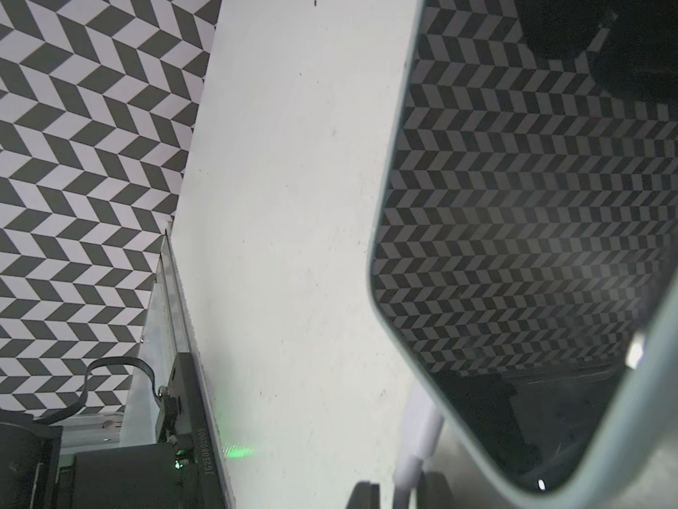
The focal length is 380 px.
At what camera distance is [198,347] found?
0.279m

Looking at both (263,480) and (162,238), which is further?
(162,238)

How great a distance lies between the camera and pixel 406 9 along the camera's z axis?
0.134m

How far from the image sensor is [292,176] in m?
0.191

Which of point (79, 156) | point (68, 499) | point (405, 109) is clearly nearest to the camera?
point (405, 109)

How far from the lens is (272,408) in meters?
0.174

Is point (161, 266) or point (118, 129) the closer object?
point (118, 129)

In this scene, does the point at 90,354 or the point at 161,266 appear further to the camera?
the point at 90,354

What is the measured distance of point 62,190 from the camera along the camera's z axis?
39.7 centimetres

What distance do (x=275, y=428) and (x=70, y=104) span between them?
35.8 centimetres

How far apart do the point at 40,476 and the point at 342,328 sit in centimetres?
16.6

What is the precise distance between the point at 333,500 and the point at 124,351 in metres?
0.473

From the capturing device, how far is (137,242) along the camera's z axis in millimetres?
450

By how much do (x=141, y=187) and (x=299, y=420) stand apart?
1.180ft

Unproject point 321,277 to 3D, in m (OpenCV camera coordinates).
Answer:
(-0.006, 0.009, 0.155)

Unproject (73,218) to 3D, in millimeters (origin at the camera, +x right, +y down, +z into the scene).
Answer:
(-275, -34, 413)

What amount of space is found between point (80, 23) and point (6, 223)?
0.637 ft

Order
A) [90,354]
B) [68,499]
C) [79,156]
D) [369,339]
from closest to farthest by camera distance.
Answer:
[369,339] < [68,499] < [79,156] < [90,354]

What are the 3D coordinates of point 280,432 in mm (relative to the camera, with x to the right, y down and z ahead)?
(-25, 72, 164)

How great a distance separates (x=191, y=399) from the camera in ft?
0.778

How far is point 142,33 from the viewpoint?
0.368 m

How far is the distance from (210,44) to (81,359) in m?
0.390

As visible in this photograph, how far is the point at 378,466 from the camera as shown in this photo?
0.372ft
